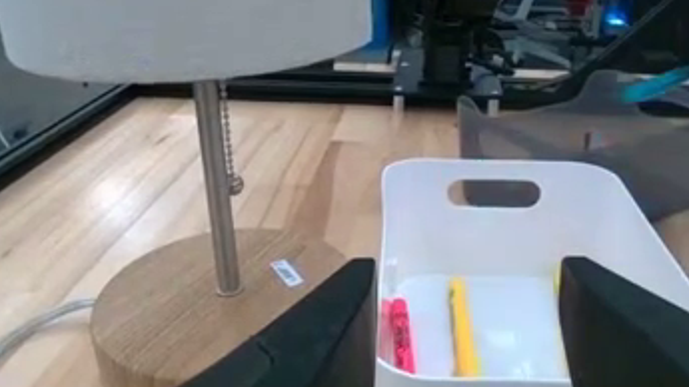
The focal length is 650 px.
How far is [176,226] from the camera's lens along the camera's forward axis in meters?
0.500

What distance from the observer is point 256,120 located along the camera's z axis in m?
0.709

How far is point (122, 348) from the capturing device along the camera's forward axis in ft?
1.063

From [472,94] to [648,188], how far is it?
0.288 m

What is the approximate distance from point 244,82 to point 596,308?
0.740 m

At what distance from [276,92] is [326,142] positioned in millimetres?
167

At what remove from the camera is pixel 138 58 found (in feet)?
0.753

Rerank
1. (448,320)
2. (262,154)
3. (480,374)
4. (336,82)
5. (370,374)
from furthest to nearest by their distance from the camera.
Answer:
(336,82)
(262,154)
(448,320)
(480,374)
(370,374)

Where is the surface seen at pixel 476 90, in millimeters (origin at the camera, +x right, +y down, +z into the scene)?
(152, -118, 729)

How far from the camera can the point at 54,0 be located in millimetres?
227

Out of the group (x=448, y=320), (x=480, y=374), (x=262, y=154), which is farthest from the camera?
(x=262, y=154)

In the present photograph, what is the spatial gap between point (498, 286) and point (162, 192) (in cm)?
29.4

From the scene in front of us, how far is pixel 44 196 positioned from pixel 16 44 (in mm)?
334

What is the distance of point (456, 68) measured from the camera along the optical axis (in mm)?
727

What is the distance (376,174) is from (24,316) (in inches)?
11.39

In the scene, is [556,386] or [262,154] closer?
[556,386]

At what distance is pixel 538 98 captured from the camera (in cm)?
73.2

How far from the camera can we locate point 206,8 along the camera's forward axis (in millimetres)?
226

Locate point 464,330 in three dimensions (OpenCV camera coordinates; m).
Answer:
(0.067, 0.075, 0.353)

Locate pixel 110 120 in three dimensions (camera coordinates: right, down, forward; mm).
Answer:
(-245, -78, 715)

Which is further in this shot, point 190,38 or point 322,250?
point 322,250

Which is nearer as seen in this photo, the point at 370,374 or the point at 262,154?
the point at 370,374

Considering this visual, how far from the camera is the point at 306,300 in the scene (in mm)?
89
